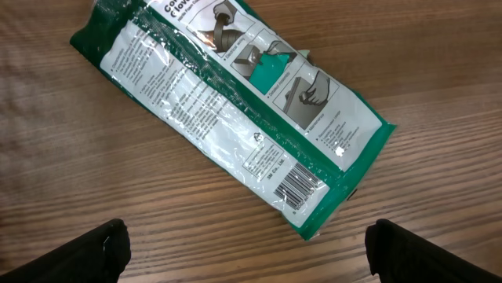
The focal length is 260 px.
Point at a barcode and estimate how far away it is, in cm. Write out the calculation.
Pixel: (300, 183)
Opposite edges: (285, 201), (310, 172)
Size in the image = sqrt((310 - 285)^2 + (201 - 172)^2) = 38 px
Actual size: about 3.4 cm
Distance = focal length * actual size / size in the image = 260 * 3.4 / 38 = 23.3 cm
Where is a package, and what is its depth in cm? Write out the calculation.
Pixel: (190, 54)
Opposite edges: (189, 140), (275, 33)
Size in the image = sqrt((275 - 189)^2 + (140 - 33)^2) = 137 px
Actual size: about 12.1 cm
Distance = focal length * actual size / size in the image = 260 * 12.1 / 137 = 23.0 cm
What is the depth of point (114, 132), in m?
0.24
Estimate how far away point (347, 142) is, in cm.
23.4
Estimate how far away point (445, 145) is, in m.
0.29
